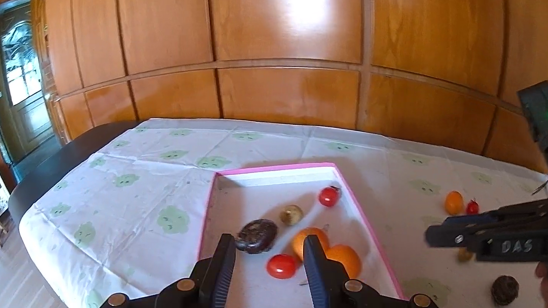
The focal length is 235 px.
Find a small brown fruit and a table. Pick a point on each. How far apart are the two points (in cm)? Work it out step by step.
Small brown fruit: pixel (292, 214), depth ≈ 28.0 cm
Table: pixel (79, 145), depth ≈ 61.4 cm
Offset across the image ≈ 70.1 cm
Depth offset = 61.4 - 28.0 = 33.4 cm
Straight-line distance = sqrt(offset across the image^2 + depth offset^2) = sqrt(70.1^2 + 33.4^2) = 77.7 cm
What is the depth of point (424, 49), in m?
0.38
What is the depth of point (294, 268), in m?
0.22
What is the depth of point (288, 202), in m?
0.33
